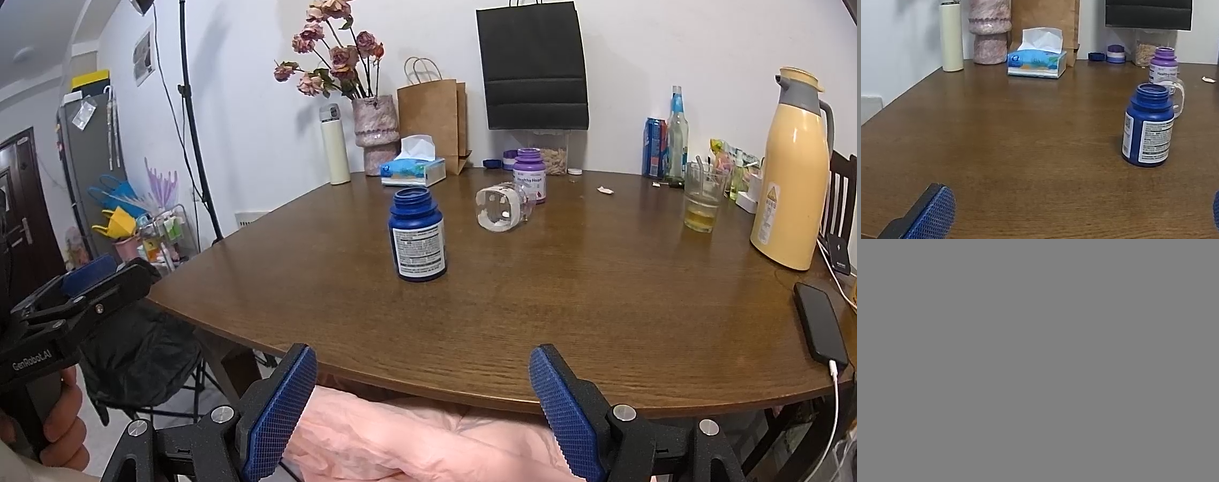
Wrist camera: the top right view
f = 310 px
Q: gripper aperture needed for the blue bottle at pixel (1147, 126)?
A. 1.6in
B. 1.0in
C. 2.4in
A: C. 2.4in
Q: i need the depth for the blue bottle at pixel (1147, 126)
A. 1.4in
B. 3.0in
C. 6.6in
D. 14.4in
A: D. 14.4in
